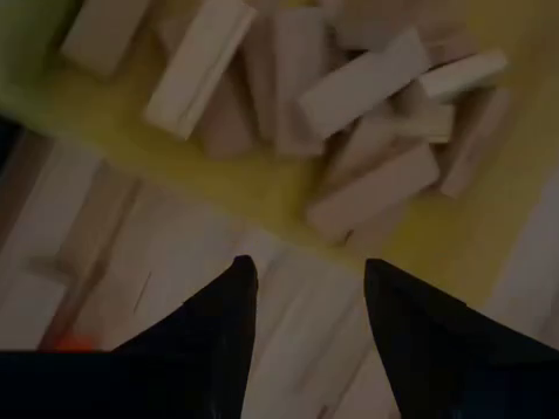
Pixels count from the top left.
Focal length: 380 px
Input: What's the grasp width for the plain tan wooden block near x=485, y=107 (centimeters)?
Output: About 2.1 cm.
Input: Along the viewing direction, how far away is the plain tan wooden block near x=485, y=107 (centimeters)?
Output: It's roughly 23.1 cm from the lens.
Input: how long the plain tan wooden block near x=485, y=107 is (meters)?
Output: That's around 0.072 m.
